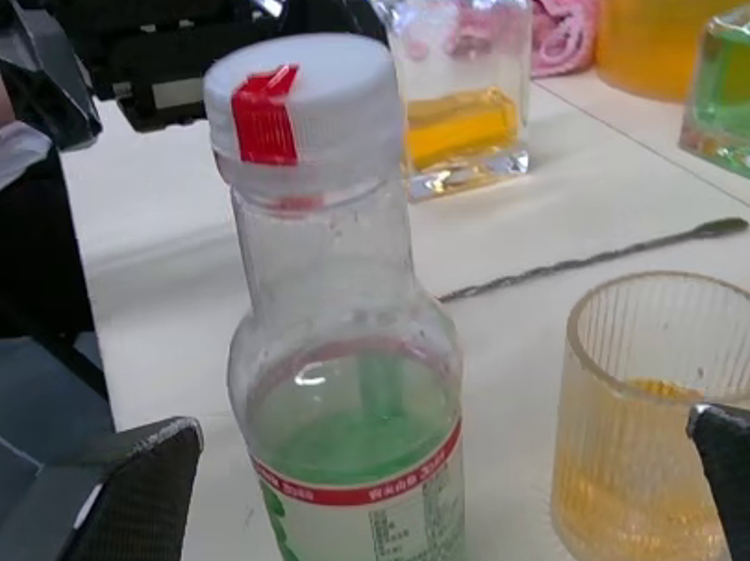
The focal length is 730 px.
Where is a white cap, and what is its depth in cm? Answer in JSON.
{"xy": [323, 128], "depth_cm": 13.3}
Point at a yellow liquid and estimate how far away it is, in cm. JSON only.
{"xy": [454, 128], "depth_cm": 46.7}
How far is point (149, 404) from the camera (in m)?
0.359
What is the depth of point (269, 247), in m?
0.154
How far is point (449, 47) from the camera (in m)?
0.448
